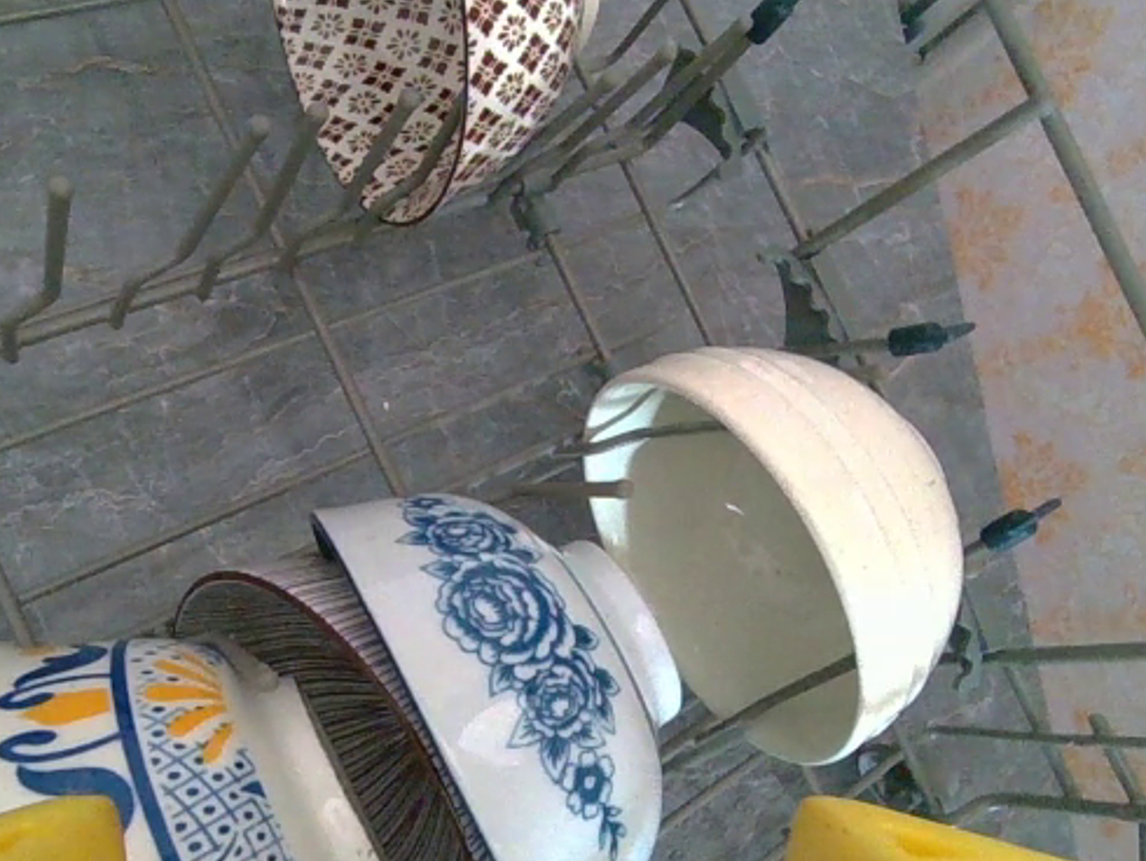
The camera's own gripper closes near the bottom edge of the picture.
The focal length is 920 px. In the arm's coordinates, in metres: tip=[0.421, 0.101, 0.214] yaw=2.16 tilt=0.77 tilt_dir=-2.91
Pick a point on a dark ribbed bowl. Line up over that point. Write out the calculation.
Dark ribbed bowl: pixel (293, 611)
Where the gripper would land: (314, 794)
Offset right in the image ~ -0.004 m
Offset up in the image ~ 0.036 m
Image right, in the arm's axes = (cos(yaw), sin(yaw)) = (cos(2.16), sin(2.16)) = (-0.556, 0.831)
Image up, in the arm's axes = (-sin(yaw), cos(yaw)) = (-0.831, -0.556)
Move = offset right * image right + offset up * image up = -0.004 * (-0.556, 0.831) + 0.036 * (-0.831, -0.556) = (-0.028, -0.023) m
Target = tip + move = (0.421, 0.101) + (-0.028, -0.023) = (0.393, 0.078) m
Length of the move = sqrt((-0.028)**2 + (-0.023)**2) = 0.036 m
Lined up already (within 0.02 m)? 0.036 >= 0.02, so no
